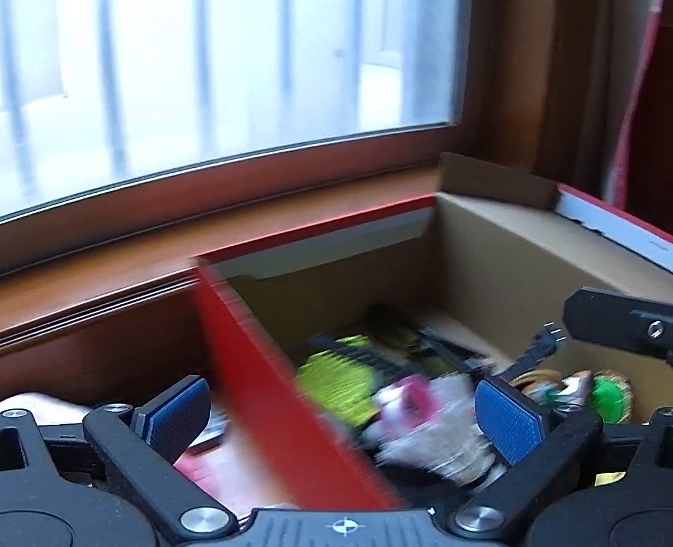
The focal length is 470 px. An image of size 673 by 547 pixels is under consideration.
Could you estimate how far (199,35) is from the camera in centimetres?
49.7

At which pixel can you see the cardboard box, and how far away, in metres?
[521, 249], 0.371 metres

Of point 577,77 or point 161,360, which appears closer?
point 161,360

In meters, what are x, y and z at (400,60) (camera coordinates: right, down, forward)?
(0.099, -0.332, 0.674)

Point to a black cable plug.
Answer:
(543, 342)

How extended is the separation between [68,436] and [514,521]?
0.089 m

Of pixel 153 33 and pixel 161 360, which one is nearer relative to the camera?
pixel 161 360

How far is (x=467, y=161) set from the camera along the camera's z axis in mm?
454

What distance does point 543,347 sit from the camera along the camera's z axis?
32.6 centimetres

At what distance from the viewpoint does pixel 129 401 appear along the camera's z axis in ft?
1.155

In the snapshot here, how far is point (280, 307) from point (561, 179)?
468 mm

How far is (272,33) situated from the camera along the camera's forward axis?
1.789 feet

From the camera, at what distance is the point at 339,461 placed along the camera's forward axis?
0.640ft

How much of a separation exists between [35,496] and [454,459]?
0.811 ft

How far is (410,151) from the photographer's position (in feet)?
1.882

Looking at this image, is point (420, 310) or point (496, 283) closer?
point (496, 283)

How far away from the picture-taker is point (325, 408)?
1.112 ft

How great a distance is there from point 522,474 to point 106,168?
0.554 meters

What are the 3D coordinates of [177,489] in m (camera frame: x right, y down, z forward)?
(-0.026, 0.035, 0.067)
